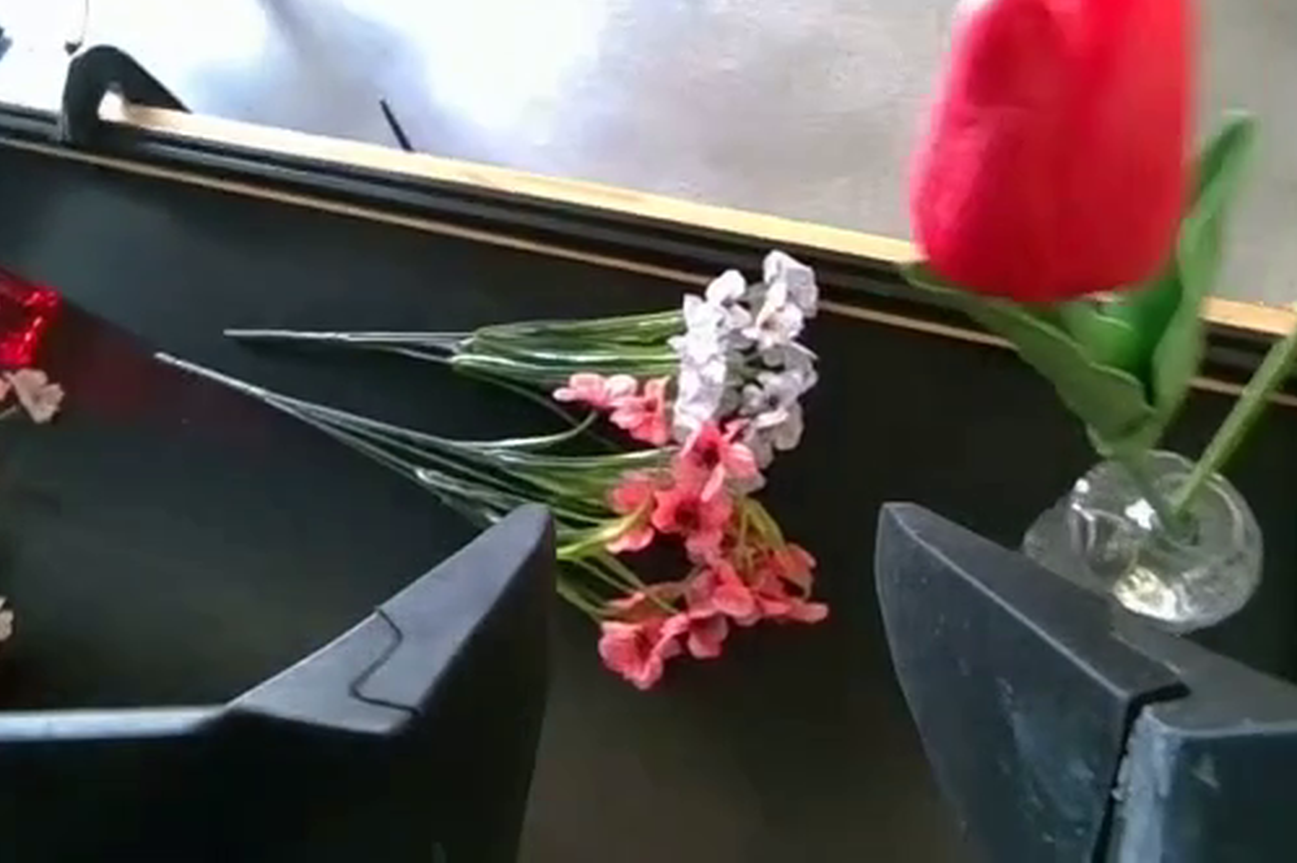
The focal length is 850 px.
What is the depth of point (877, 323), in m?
0.435
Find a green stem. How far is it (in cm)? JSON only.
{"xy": [1272, 373], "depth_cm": 22.7}
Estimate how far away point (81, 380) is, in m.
0.510
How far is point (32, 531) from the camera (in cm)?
47.6
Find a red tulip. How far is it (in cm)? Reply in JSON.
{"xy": [1051, 152], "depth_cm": 10.1}
